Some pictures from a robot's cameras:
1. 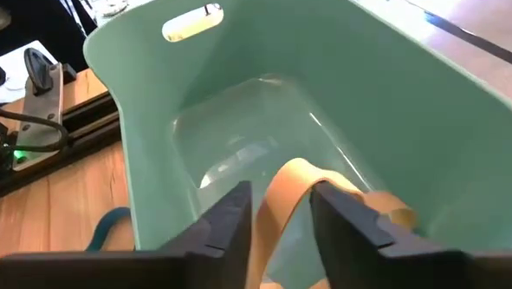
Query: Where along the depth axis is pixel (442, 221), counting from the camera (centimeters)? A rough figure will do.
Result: From where the picture was taken, pixel (442, 221) is about 15 cm away.
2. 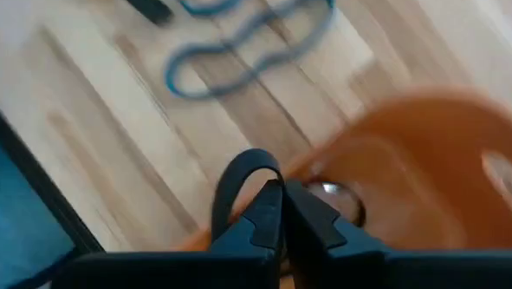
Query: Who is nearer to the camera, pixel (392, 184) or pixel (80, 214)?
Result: Of pixel (392, 184) and pixel (80, 214), nearest the camera position is pixel (392, 184).
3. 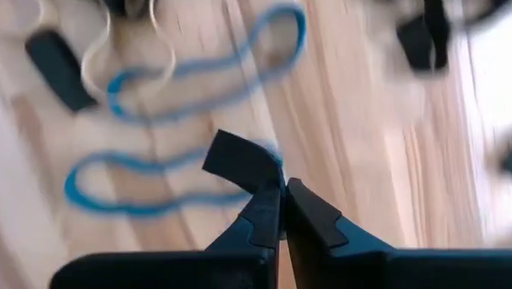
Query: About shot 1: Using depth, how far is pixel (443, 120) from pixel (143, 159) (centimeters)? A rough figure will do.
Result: Measured point to point, pixel (443, 120) and pixel (143, 159) are 20 cm apart.
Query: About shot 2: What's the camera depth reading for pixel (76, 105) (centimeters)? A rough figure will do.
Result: Pixel (76, 105) lies at roughly 27 cm from the camera.
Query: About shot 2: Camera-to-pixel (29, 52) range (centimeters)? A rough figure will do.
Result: The depth of pixel (29, 52) is 27 cm.
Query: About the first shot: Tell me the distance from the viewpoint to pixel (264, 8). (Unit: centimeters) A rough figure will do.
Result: The z-distance from the camera to pixel (264, 8) is 26 cm.
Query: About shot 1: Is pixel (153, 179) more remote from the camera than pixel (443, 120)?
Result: yes
